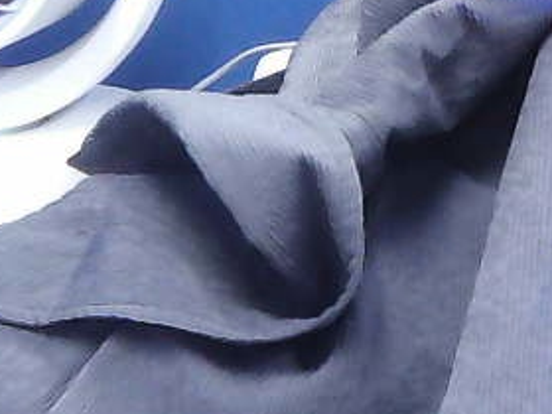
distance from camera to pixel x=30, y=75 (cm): 53
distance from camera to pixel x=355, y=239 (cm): 24
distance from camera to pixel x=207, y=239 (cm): 28
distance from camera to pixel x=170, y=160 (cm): 30
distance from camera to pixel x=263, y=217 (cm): 24
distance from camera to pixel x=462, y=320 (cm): 26
